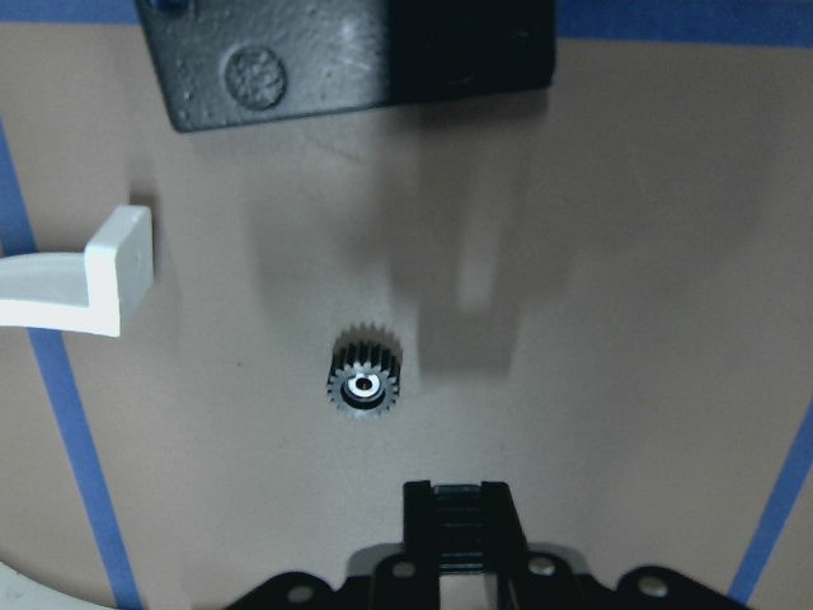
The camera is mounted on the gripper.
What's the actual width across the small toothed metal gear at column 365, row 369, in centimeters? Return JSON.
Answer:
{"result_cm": 2.0}
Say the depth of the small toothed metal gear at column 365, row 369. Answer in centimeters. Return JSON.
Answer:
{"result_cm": 16.8}
